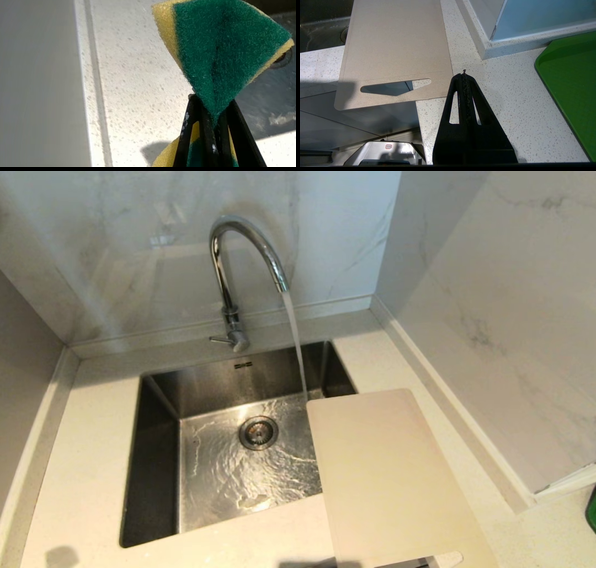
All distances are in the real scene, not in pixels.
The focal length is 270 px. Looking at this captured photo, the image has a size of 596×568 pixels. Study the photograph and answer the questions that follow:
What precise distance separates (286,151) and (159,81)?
19.2cm

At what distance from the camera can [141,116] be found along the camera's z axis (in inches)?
13.79

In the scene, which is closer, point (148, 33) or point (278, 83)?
point (148, 33)

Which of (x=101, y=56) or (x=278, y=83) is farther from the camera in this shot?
(x=278, y=83)

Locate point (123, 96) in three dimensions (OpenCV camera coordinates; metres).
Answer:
(-0.032, 0.018, 0.368)

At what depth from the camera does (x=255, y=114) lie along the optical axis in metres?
0.581

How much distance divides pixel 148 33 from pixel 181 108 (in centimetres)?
13.7

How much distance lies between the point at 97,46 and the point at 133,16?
0.246 feet

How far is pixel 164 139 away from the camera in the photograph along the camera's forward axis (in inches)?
12.98

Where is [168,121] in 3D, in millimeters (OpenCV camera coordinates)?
(26, 49, 342)

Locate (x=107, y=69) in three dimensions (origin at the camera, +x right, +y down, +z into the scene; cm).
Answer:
(-5.6, -1.8, 39.4)

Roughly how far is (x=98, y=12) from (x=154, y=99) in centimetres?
17.9

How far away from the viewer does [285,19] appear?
0.709 meters

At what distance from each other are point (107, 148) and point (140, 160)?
42 mm

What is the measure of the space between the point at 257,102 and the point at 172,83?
315 mm

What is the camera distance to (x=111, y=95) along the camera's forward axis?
14.60 inches

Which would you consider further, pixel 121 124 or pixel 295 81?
pixel 295 81

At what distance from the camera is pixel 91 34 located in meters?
0.420

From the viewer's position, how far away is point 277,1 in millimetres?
681

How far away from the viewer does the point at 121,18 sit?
17.30 inches

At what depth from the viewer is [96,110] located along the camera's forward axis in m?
0.336
